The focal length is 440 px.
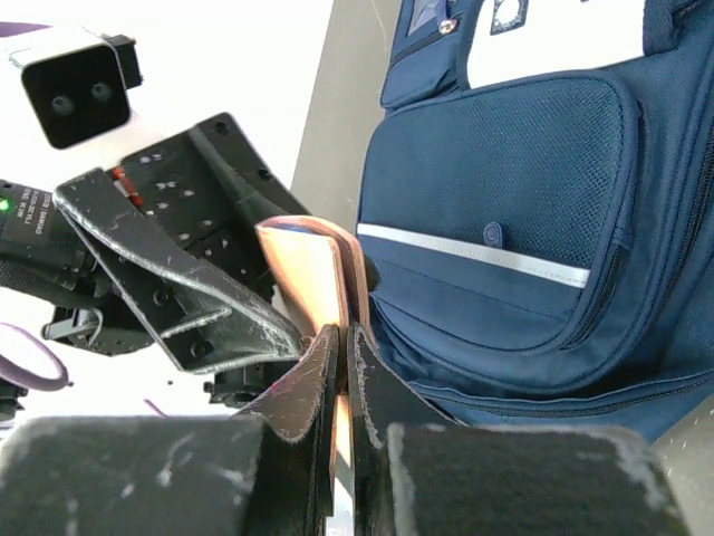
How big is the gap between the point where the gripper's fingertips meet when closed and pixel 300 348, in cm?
2.2

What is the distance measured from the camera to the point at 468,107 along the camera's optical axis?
0.288 meters

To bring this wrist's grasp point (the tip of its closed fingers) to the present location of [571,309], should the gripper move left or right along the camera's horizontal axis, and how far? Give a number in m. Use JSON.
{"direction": "right", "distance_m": 0.110}

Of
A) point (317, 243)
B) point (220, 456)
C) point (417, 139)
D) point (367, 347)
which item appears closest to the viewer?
point (220, 456)

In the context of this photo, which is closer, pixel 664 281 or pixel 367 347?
pixel 367 347

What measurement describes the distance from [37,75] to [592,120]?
0.817 ft

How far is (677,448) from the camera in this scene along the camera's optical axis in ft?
0.815

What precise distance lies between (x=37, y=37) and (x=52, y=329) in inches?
8.94

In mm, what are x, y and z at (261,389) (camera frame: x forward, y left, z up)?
(551, 120, -148)

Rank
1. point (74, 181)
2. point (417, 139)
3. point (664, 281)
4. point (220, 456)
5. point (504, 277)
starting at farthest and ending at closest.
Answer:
point (417, 139)
point (504, 277)
point (664, 281)
point (74, 181)
point (220, 456)

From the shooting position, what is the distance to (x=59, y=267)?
9.81 inches

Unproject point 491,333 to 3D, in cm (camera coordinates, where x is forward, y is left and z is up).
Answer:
(25.7, -7.9, -3.6)

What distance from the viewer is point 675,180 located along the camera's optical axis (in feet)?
0.644

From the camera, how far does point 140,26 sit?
0.690 m

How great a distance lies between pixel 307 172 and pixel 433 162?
0.485 m

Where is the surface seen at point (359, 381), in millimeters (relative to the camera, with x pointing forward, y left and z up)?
(94, -1, -24)

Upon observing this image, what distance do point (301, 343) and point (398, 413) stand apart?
0.089 meters

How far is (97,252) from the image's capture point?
18.6cm

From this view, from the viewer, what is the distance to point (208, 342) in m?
0.205

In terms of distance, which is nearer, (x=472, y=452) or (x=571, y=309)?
(x=472, y=452)

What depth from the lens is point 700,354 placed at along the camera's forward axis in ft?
0.626

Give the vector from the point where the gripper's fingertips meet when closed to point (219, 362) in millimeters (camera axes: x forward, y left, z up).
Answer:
(47, 58, -21)

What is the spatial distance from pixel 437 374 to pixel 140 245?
0.816 feet

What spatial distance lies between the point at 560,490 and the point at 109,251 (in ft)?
0.656

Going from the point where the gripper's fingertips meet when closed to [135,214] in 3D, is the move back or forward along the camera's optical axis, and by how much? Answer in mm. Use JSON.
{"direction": "forward", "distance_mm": 35}

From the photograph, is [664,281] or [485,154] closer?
[664,281]

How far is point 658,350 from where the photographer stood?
215 millimetres
